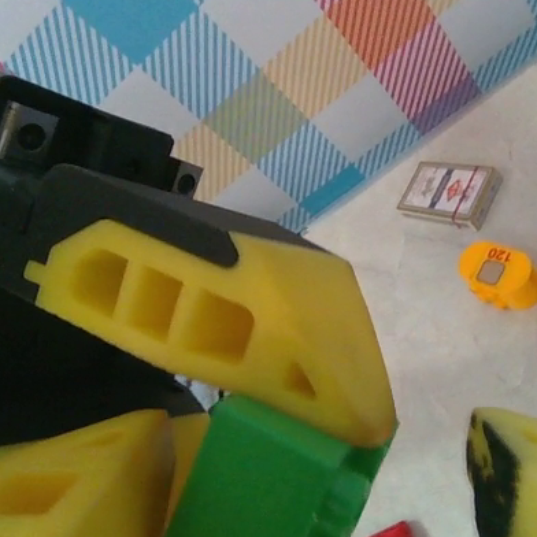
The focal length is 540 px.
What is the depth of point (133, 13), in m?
0.497
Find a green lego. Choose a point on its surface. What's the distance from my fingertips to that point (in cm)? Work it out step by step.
Where the fingertips would meet: at (320, 436), depth ≈ 9.3 cm
Green lego: at (277, 478), depth ≈ 7.6 cm
Ahead = object depth − fingertip depth = 7.6 − 9.3 = -1.7 cm
Right of the fingertips ≈ -0.6 cm
Down from the fingertips ≈ 0.0 cm
Straight-line distance = √(ahead² + right² + down²) = √((-1.7)² + (-0.6)² + 0.0²) = 1.8 cm
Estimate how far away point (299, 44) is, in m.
0.554
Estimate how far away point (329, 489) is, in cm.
7.5
